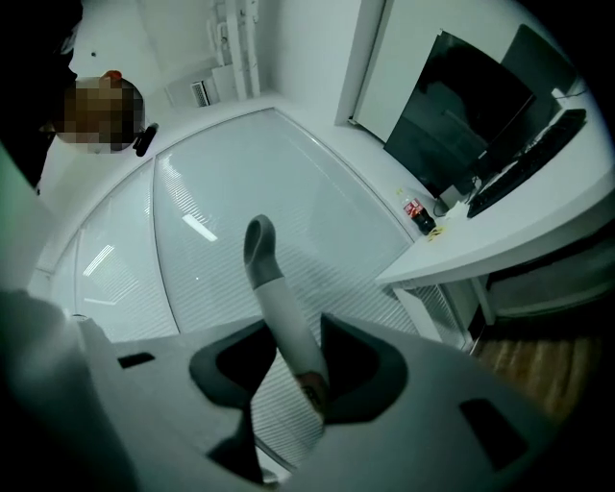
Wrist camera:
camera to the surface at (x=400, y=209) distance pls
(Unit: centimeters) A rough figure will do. 70 cm
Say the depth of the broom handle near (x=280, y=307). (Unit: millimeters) 77 mm
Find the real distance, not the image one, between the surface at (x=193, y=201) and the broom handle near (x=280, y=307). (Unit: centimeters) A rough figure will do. 86 cm
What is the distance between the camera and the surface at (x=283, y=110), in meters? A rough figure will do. 1.02 m
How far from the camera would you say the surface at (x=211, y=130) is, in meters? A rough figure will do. 0.90 m
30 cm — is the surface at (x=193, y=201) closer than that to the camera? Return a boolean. false
